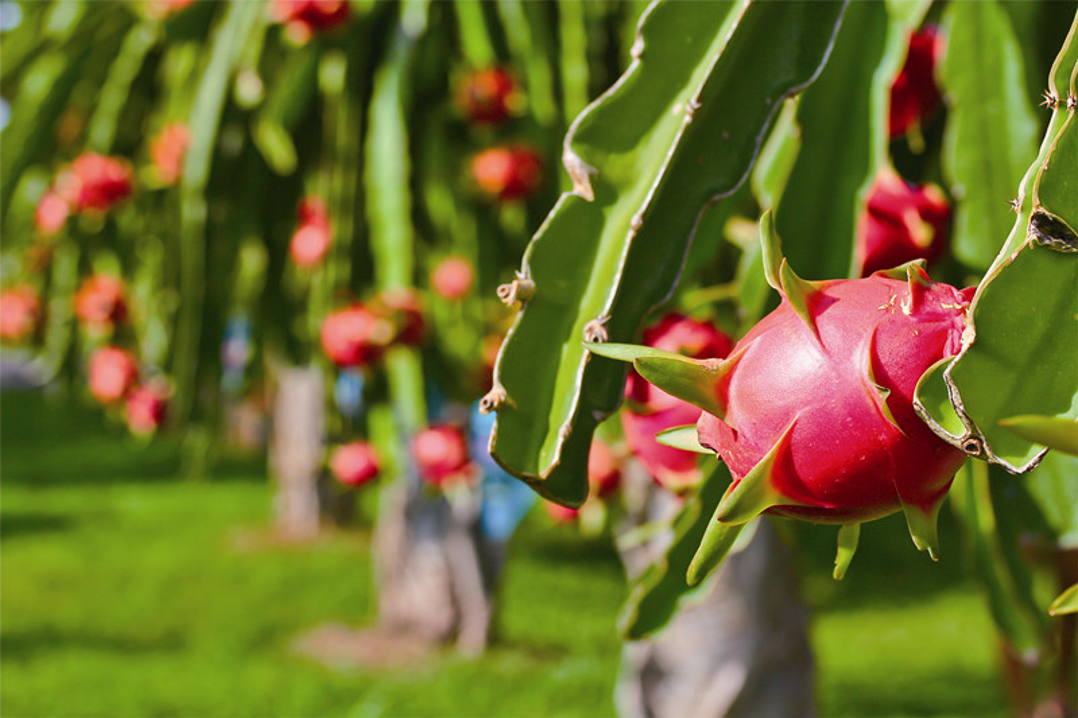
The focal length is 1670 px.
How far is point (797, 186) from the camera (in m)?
0.89
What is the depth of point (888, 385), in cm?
62.7
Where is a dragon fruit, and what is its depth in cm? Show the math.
Pixel: (826, 403)
Endpoints: (718, 454), (964, 328)
Size in pixels = sqrt((964 - 718)**2 + (454 - 328)**2) = 276 px
Physical size ~ 10.5 cm
Distance = focal length * physical size / size in pixels = 1670 * 10.5 / 276 = 63.5 cm
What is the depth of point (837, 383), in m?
0.63
